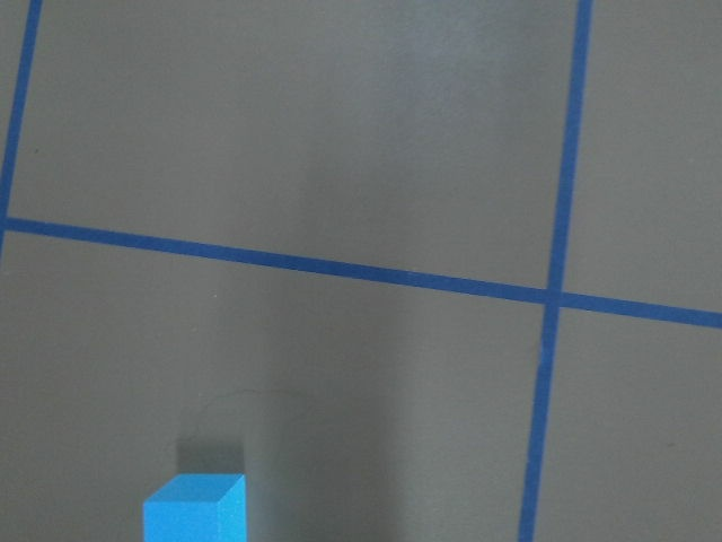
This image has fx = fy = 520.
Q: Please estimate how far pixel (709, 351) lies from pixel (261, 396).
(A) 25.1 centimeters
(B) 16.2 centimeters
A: A
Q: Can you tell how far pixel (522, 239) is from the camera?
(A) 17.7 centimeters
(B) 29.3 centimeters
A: B
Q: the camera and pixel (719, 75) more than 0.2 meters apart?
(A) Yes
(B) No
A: A
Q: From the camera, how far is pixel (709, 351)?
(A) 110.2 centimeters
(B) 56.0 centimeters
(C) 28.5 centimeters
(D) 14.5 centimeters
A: C
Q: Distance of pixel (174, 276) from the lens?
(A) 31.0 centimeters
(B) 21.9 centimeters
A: A
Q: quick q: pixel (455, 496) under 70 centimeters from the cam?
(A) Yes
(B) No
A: A
